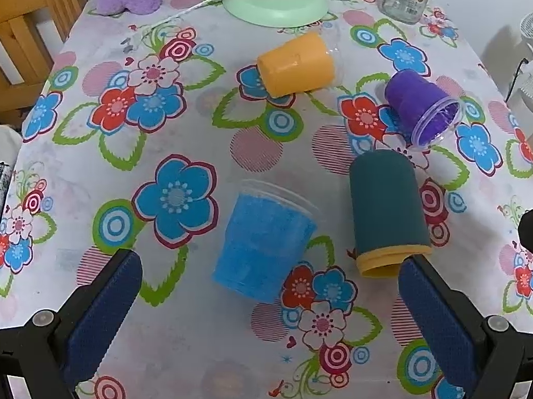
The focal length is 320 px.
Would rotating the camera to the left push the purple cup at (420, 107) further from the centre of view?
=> Yes.
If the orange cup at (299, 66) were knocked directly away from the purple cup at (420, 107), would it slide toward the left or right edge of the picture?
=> Left.
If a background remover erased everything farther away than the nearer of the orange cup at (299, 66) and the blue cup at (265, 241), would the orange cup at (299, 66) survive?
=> No.
